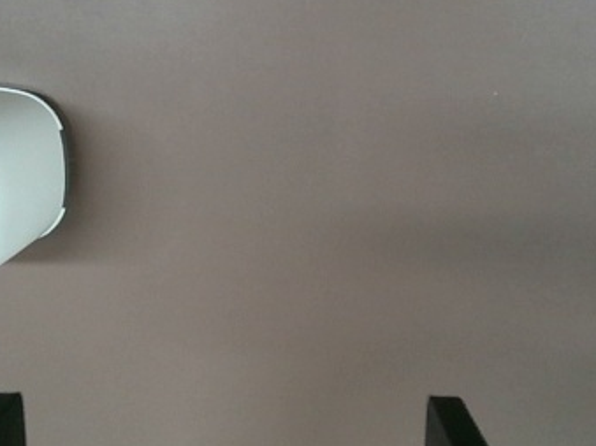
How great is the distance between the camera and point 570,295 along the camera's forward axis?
632mm

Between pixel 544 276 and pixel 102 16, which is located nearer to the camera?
pixel 102 16

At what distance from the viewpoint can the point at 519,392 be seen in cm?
65.7

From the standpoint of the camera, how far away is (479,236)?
616 millimetres

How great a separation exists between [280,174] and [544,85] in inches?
9.35

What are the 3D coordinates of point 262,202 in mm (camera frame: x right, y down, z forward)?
(-32, -19, 608)

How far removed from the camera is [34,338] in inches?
25.37

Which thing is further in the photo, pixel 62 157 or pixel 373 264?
pixel 373 264

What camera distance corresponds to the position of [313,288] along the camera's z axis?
0.63 metres

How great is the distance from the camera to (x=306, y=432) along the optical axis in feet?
2.20

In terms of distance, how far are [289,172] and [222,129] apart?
0.07 meters

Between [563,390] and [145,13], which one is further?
[563,390]

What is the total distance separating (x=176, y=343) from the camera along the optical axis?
0.65 meters

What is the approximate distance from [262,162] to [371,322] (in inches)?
7.06

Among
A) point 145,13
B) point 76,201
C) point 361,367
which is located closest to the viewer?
point 145,13

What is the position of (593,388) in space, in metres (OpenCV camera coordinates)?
(0.275, 0.154, 0.657)

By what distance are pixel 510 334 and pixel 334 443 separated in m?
0.20

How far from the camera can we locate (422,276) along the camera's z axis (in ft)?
2.06

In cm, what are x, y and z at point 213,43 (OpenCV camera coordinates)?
(-7.2, -15.4, 57.1)

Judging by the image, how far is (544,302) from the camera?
0.63 meters

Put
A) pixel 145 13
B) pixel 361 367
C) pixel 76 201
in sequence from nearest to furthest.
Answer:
1. pixel 145 13
2. pixel 76 201
3. pixel 361 367

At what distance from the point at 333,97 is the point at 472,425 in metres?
0.47

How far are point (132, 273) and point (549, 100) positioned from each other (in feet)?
1.31
